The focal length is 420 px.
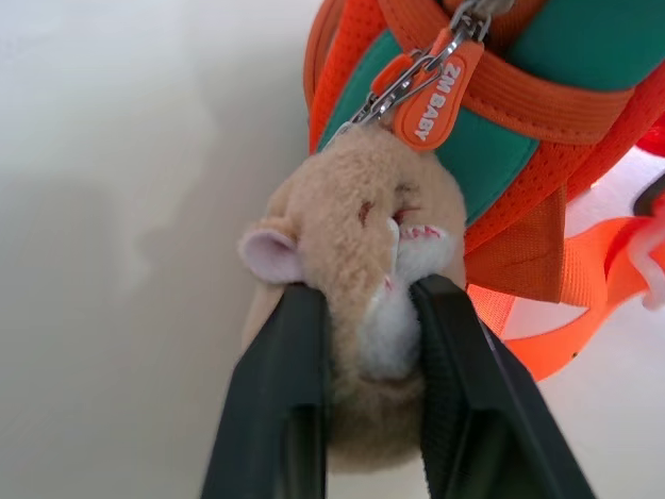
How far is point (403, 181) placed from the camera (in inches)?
3.41

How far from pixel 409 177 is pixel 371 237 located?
0.02 metres

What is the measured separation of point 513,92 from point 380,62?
0.104 feet

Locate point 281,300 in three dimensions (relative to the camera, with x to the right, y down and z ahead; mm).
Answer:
(-9, 9, 76)

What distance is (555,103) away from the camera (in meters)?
0.09

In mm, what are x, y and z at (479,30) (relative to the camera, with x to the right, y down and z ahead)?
(30, -44, 84)

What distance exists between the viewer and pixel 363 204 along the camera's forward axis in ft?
0.26

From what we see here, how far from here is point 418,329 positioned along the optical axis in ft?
0.25

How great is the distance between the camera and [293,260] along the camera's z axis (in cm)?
8.2

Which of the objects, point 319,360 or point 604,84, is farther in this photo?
point 604,84

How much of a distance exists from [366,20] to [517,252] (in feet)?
0.26

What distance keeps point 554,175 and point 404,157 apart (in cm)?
4.2

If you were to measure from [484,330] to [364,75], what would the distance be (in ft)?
0.23

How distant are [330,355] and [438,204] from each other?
0.04 meters

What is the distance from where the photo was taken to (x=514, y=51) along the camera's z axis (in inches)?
3.63

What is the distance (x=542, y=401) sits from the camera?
0.06m

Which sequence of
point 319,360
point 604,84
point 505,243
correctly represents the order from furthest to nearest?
point 505,243
point 604,84
point 319,360

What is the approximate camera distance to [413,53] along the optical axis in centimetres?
9.1

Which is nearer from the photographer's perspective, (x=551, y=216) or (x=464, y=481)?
(x=464, y=481)

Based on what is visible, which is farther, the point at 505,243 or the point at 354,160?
the point at 505,243

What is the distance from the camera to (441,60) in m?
0.08

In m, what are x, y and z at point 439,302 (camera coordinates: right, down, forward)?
(0.019, 0.009, 0.074)

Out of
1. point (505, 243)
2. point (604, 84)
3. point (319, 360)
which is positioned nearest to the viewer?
point (319, 360)
